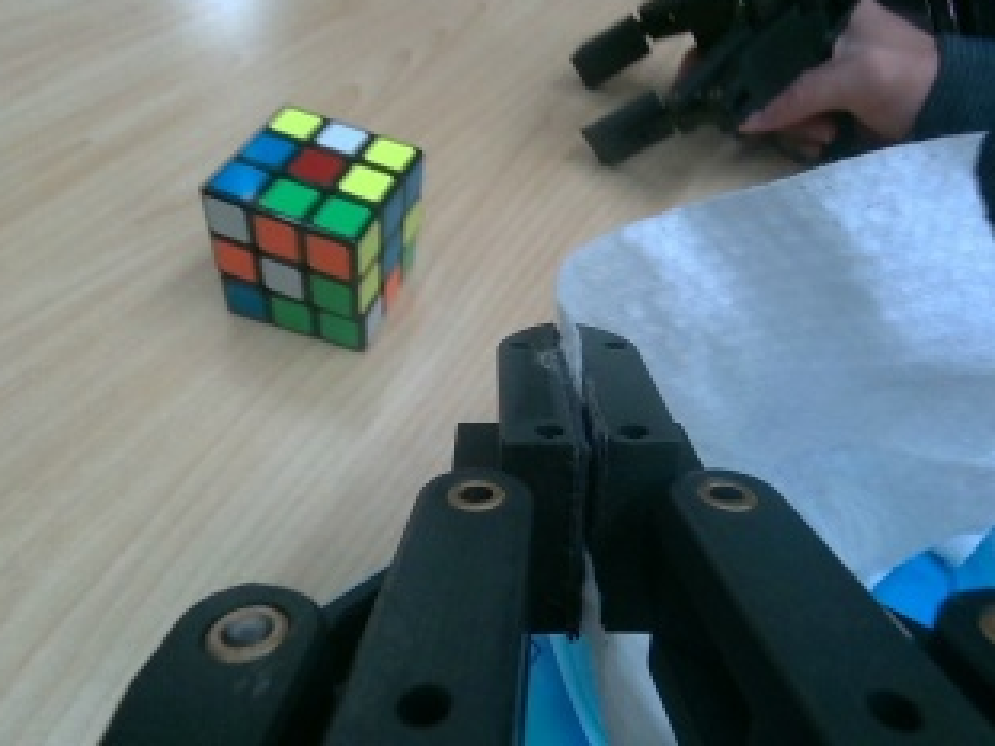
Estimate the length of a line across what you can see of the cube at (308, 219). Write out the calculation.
Actual size ≈ 7.7 cm
Edge pixels: (274, 324), (341, 123)
Apparent size = √((341 - 274)² + (324 - 123)²) = 212 px
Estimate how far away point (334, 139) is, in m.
0.246
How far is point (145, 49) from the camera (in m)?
0.363
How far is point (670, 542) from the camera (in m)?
0.072
